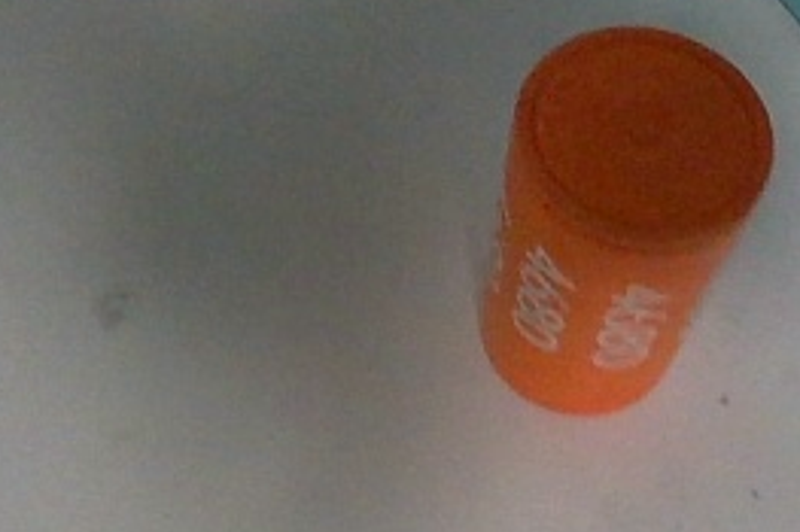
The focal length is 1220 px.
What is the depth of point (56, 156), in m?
0.29
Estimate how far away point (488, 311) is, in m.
0.26
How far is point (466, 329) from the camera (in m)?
0.28
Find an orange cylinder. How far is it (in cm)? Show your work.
Position in the image: (643, 150)
Edge pixels: (508, 165), (713, 273)
Size in pixels = √((713 − 508)² + (273 − 165)²) = 232 px
True size ≈ 4.0 cm
Depth = focal length × true size / size in pixels = 1220 × 4.0 / 232 = 21.0 cm
